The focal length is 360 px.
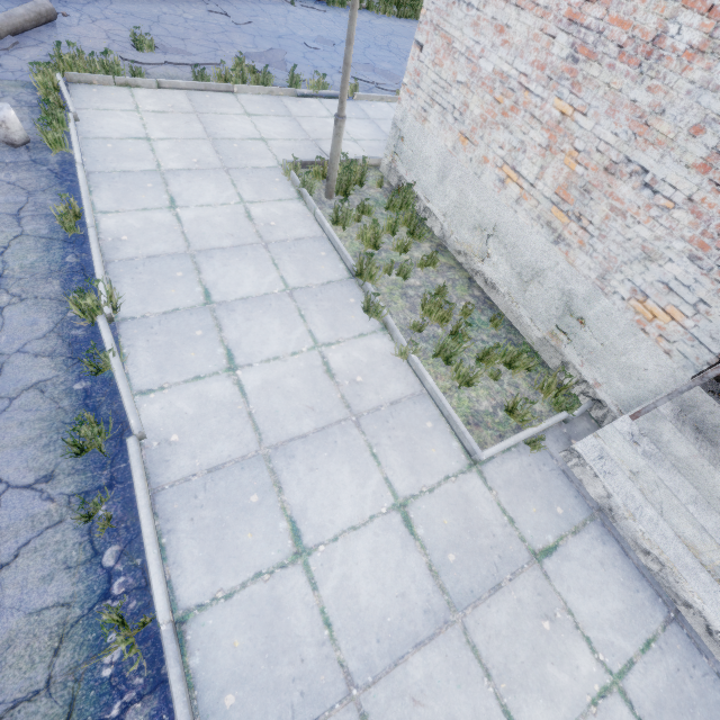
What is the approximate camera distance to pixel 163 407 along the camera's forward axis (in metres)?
3.54

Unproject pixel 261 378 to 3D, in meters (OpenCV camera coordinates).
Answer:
(-1.08, 0.20, 3.96)

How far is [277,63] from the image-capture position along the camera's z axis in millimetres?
9320

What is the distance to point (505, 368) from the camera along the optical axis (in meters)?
4.87

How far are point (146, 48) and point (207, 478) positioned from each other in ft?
32.8

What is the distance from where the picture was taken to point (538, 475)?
402 cm

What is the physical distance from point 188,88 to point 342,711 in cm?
1012

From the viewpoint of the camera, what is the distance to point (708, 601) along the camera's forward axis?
3.30 meters

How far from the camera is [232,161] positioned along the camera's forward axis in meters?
6.32

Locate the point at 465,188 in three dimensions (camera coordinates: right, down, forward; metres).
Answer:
(1.63, -2.65, 5.57)

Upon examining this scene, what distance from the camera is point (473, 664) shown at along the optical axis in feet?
9.46

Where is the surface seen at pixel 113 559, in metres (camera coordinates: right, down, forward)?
(-1.90, 1.54, 2.77)

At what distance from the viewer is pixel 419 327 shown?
4828 millimetres

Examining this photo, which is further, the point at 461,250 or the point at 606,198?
the point at 461,250

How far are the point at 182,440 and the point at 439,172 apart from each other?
550cm

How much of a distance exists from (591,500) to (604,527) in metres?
0.28

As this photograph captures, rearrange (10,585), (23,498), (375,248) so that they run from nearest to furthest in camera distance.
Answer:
(10,585) → (23,498) → (375,248)

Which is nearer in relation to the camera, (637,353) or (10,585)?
(10,585)

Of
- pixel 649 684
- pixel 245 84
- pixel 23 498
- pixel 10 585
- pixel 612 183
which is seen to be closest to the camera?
pixel 10 585

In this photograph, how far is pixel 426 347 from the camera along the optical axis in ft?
15.7

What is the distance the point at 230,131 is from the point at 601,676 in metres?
9.24

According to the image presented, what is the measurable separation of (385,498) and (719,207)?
4.00 m
